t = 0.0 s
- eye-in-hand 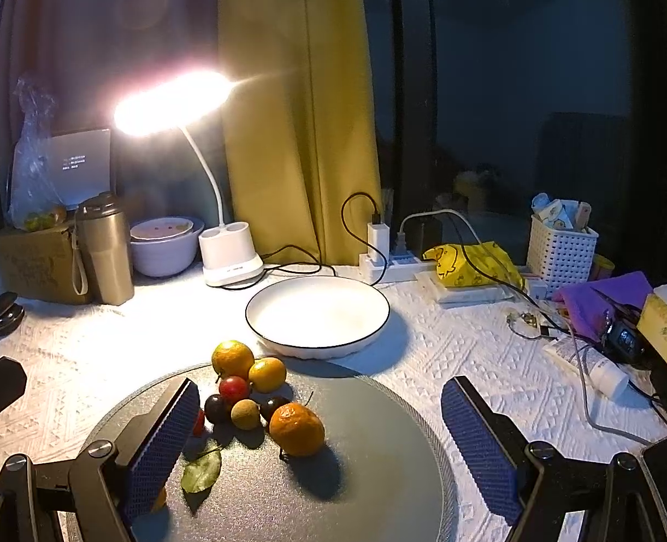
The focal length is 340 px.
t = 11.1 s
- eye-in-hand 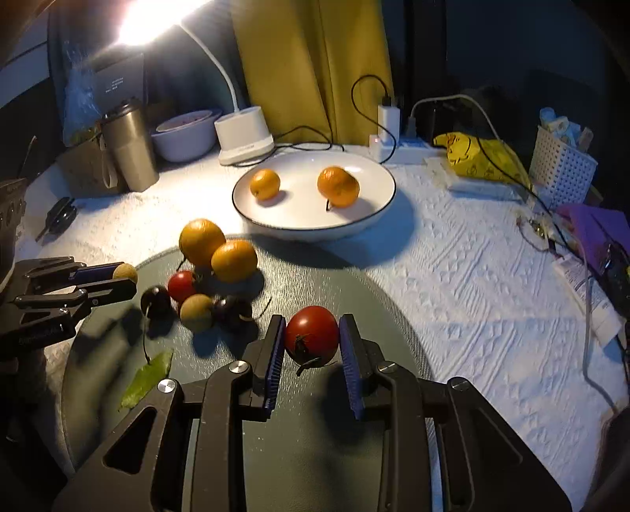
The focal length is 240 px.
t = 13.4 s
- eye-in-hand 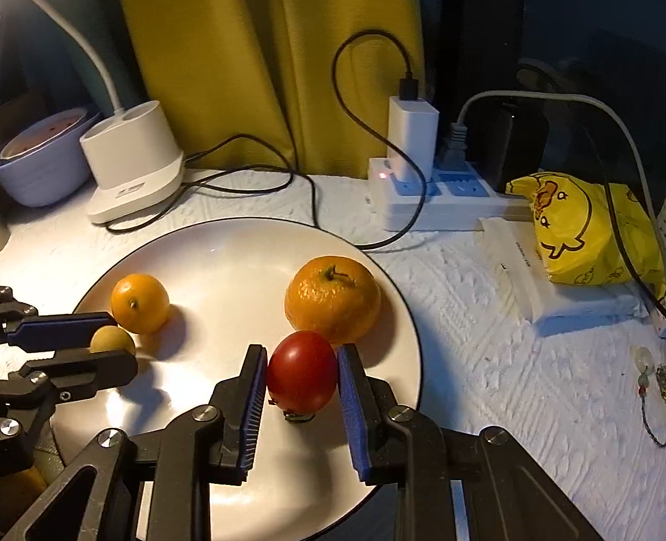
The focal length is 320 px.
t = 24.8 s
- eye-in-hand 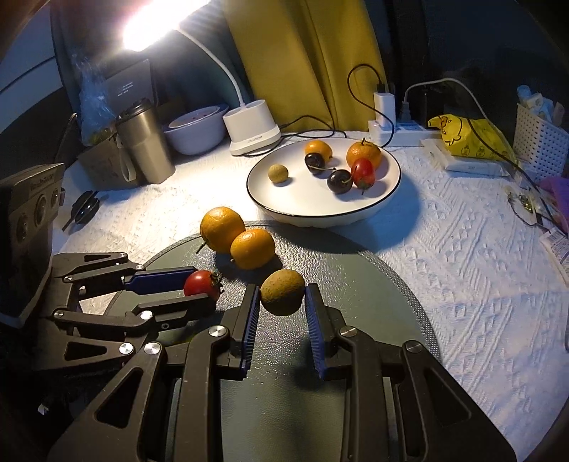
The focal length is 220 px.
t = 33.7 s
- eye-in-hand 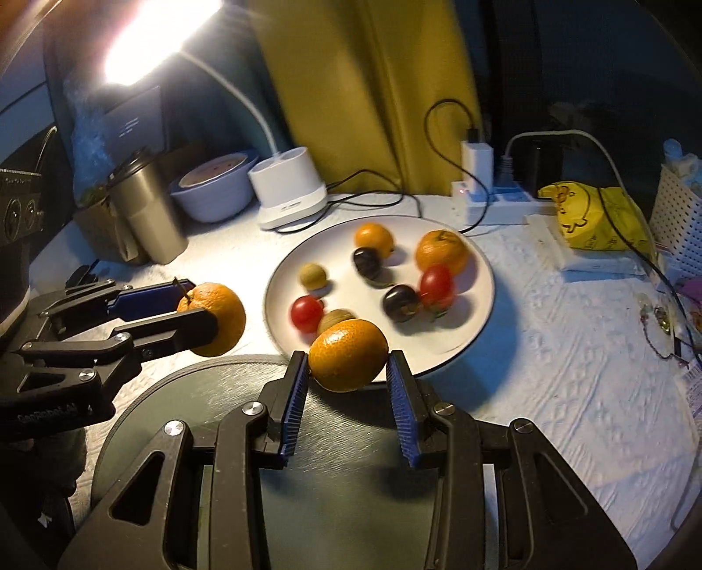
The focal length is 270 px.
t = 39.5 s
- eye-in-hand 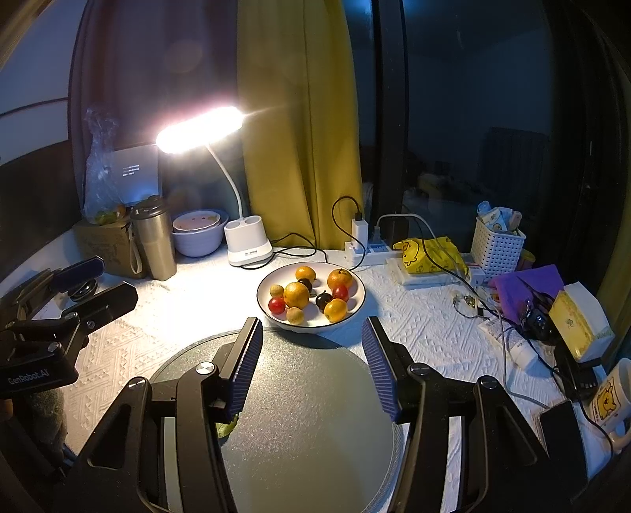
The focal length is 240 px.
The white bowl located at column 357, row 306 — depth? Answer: roughly 0.376 metres
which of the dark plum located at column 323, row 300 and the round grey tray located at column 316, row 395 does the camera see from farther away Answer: the dark plum
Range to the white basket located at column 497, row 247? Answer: roughly 0.382 metres
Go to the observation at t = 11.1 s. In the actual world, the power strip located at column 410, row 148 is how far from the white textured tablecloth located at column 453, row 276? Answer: roughly 0.234 metres
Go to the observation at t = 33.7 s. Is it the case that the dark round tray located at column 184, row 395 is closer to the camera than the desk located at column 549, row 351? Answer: no
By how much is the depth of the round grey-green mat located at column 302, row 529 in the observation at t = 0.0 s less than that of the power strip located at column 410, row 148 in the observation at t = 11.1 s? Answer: 0.148 metres
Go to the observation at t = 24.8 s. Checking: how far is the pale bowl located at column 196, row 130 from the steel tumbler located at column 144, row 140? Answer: roughly 0.104 metres
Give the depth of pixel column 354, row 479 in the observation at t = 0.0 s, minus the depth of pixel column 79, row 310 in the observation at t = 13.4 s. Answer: 0.084 metres
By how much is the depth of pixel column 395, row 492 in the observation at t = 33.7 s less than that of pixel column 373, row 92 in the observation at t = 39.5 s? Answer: 0.323 metres
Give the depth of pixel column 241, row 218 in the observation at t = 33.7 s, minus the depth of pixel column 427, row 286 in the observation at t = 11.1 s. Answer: 0.212 metres
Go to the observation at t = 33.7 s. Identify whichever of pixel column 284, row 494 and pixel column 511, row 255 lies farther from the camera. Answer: pixel column 511, row 255
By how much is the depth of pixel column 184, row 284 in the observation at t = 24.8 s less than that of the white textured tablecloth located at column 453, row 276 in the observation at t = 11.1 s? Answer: 0.037 metres
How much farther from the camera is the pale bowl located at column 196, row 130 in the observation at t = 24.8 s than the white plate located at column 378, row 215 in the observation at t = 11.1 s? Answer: 0.163 metres
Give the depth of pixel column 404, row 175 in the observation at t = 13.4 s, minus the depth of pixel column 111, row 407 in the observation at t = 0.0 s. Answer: -0.041 metres
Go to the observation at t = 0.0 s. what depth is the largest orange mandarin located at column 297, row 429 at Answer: roughly 0.223 metres
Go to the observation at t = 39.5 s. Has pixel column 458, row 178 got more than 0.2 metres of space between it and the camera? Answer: yes
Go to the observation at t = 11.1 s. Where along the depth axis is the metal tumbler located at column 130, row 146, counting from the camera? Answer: roughly 0.283 metres
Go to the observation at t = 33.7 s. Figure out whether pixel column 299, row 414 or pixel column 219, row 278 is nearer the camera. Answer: pixel column 299, row 414
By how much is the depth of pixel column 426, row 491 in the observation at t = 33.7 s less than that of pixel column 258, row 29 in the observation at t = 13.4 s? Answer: 0.078 metres
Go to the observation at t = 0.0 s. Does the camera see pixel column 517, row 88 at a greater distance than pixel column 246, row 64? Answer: yes
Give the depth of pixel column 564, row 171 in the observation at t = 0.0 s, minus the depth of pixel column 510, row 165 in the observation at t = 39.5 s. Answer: 0.105 metres
